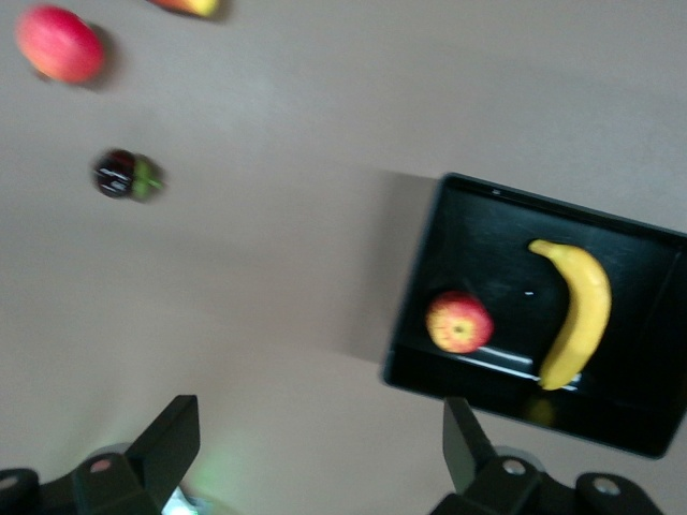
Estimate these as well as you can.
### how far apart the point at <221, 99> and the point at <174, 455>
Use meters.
0.47 m

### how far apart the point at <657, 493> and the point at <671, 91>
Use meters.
0.52 m

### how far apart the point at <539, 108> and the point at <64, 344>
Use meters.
0.73 m

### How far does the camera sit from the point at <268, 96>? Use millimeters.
504 mm

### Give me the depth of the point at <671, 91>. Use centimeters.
46 cm

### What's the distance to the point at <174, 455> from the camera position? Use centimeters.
13 cm

